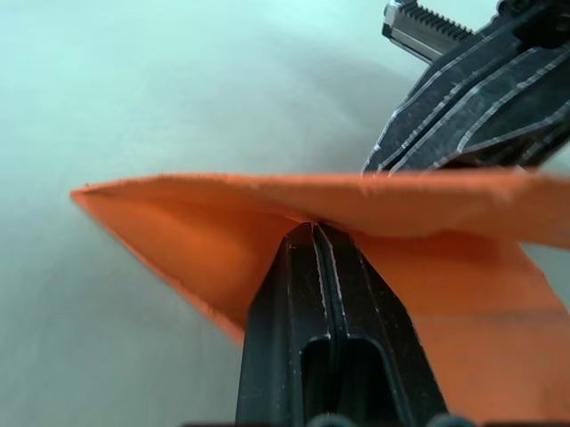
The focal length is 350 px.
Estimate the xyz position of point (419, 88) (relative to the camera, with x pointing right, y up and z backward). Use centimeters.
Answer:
(3.2, 3.0, -8.3)

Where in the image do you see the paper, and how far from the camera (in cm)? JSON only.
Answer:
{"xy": [206, 223], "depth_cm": 10.2}

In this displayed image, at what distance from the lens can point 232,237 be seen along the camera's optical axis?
100mm

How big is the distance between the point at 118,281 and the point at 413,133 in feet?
0.273

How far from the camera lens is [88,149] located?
0.115 meters

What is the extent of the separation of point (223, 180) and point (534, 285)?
108mm

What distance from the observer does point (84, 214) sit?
101mm

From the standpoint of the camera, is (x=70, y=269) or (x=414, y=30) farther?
(x=414, y=30)

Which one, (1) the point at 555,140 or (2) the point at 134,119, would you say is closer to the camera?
(1) the point at 555,140

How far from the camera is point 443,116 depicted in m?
0.081

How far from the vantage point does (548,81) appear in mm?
77

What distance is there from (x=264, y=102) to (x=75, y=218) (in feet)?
0.279

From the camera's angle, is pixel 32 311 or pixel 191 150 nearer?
pixel 32 311

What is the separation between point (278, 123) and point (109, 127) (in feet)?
0.206

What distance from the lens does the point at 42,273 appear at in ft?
0.298

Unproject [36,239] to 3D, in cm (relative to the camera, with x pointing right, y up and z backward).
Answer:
(-6.9, -0.8, -9.5)

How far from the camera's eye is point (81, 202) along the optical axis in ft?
0.338

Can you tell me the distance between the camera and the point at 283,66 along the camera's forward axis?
0.166 m
